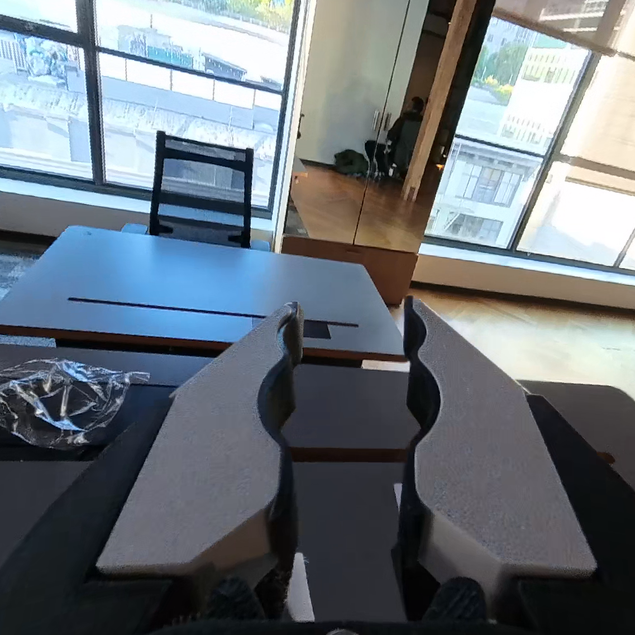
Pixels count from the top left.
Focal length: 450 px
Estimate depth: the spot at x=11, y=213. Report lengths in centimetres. 305.7 cm
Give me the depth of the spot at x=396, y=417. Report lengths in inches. 21.9 in
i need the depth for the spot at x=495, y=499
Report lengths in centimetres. 6.8 cm
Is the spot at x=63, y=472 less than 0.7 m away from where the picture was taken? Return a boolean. true
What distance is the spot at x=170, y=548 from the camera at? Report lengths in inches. 2.6 in
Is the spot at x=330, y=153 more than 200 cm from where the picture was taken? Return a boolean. true
